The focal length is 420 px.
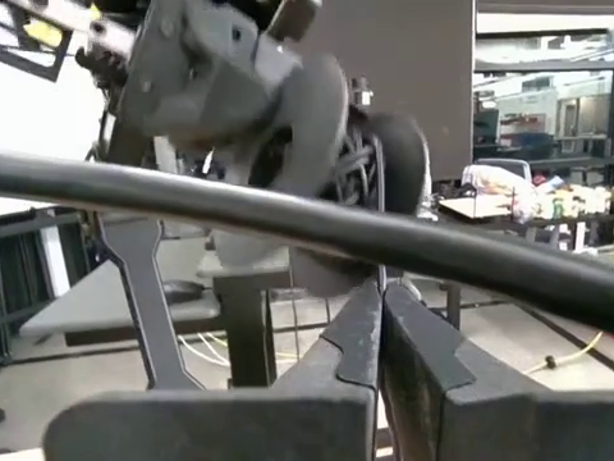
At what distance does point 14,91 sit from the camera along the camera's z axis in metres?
2.389

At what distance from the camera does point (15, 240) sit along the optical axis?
2.605 meters

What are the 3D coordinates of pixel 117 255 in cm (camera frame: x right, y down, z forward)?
(-22.1, 2.9, 50.4)

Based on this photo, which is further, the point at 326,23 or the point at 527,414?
the point at 326,23

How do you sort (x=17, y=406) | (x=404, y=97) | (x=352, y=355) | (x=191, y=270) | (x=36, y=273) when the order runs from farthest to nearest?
(x=404, y=97) → (x=36, y=273) → (x=17, y=406) → (x=191, y=270) → (x=352, y=355)

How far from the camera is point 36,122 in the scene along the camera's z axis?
2.501m

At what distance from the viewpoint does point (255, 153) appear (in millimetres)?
222

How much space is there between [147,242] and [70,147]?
2573 millimetres

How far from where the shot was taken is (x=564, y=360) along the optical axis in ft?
6.870

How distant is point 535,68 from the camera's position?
130.30 inches

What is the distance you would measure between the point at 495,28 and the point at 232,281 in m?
3.349

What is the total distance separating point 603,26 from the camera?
3.204 m

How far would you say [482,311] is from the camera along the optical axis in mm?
2744

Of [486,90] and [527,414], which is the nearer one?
[527,414]

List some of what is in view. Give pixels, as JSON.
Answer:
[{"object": "thin strand", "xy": [381, 275]}]

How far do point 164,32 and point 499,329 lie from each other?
8.938ft

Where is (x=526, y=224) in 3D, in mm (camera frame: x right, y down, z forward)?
(1075, -28, 1933)

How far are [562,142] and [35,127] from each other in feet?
12.809
